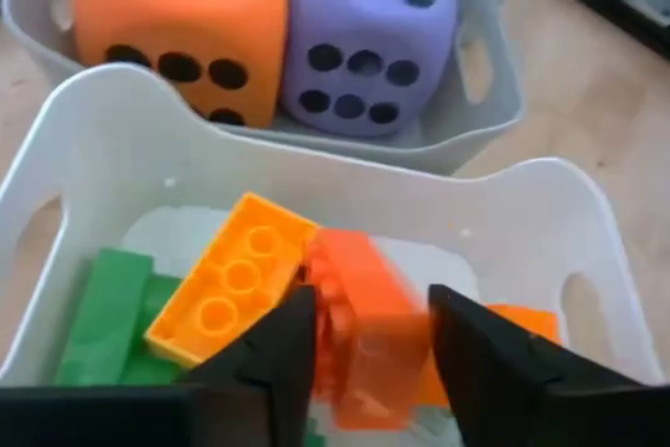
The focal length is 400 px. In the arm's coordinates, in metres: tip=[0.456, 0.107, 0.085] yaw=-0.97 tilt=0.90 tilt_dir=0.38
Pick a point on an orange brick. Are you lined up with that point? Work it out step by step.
Orange brick: at (359, 329)
Going straight down, the gripper lands at: (369, 297)
Gap right in the picture ≈ -0.007 m
Gap up in the picture ≈ -0.012 m
Picture right, in the arm's axes = (cos(yaw), sin(yaw)) = (cos(-0.97), sin(-0.97)) = (0.565, -0.825)
Picture up, in the arm's axes = (-sin(yaw), cos(yaw)) = (0.825, 0.565)
Move = gap right · picture right + gap up · picture up = -0.007 · (0.565, -0.825) + (-0.012) · (0.825, 0.565) = (-0.014, -0.001) m
Target = tip + move = (0.456, 0.107) + (-0.014, -0.001) = (0.442, 0.106) m
Length of the move = √((-0.014)² + (-0.001)²) = 0.014 m
Lined up (within 0.02 m)? 0.014 < 0.02, so yes
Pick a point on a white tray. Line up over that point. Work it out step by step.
White tray: at (118, 137)
Going straight down, the gripper lands at: (369, 297)
Gap right in the picture ≈ -0.082 m
Gap up in the picture ≈ 0.060 m
Picture right, in the arm's axes = (cos(yaw), sin(yaw)) = (cos(-0.97), sin(-0.97)) = (0.565, -0.825)
Picture up, in the arm's axes = (-sin(yaw), cos(yaw)) = (0.825, 0.565)
Move = gap right · picture right + gap up · picture up = -0.082 · (0.565, -0.825) + 0.060 · (0.825, 0.565) = (0.003, 0.102) m
Target = tip + move = (0.456, 0.107) + (0.003, 0.102) = (0.459, 0.209) m
Length of the move = √(0.003² + 0.102²) = 0.102 m
Lined up already (within 0.02 m)? 0.102 ≥ 0.02, so no
